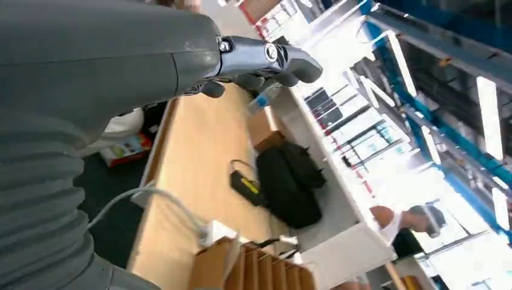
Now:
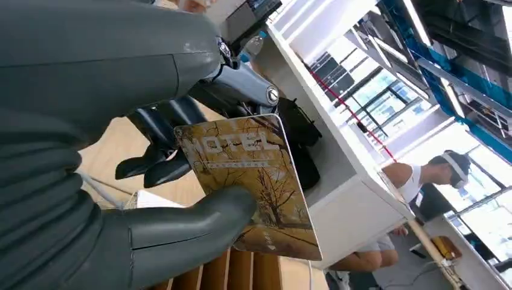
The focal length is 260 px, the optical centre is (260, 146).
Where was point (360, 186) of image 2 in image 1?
[362, 235]
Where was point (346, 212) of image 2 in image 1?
[347, 250]
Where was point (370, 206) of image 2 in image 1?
[365, 247]
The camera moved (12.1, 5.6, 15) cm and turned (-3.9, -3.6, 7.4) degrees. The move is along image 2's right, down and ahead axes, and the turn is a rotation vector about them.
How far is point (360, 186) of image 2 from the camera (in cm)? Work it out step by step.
Same point in image 1: (362, 235)
Lens distortion: small
Without the rotation = (362, 235) rotated by (3.9, 3.6, -7.4) degrees = (389, 203)
Shift in x = 389 − 360 = 29 px
Pixels from centre = 389 − 260 = 129 px
Depth = (focal length × move right − pixels from centre × move ahead) / shift = (260 × 12.1 − 129 × 15) / 29 = (3146 − 1935) / 29 = 1211 / 29 = 41.8 cm
